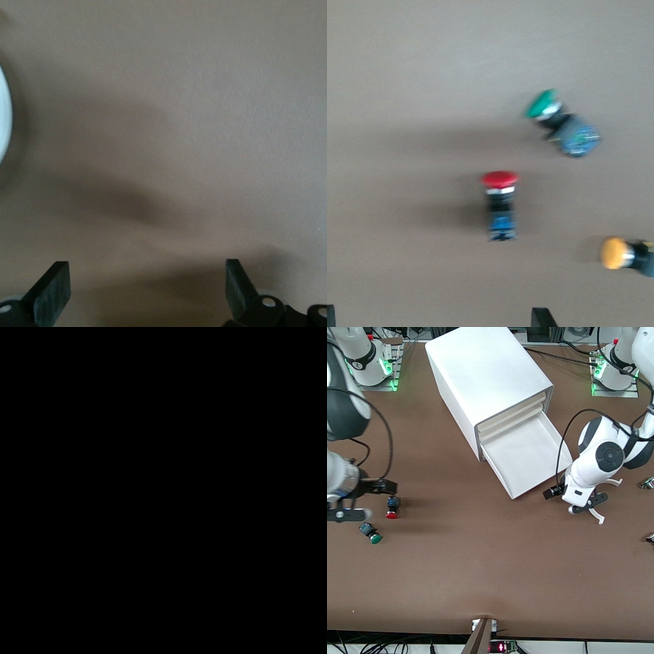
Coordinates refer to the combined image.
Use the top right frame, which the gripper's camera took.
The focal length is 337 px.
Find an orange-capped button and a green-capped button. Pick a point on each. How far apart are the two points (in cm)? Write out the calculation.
Orange-capped button: pixel (638, 255), depth ~ 39.6 cm
Green-capped button: pixel (560, 123), depth ~ 36.3 cm
Gap in the image plane ~ 18.1 cm
Depth gap = 39.6 - 36.3 = 3.3 cm
Straight-line distance = sqrt(gap in the image plane**2 + depth gap**2) = sqrt(18.1**2 + 3.3**2) = 18.4 cm
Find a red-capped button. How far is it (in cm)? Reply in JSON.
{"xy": [499, 205], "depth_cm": 38.9}
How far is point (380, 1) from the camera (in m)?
0.364
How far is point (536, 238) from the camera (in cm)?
42.6
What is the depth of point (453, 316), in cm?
46.7
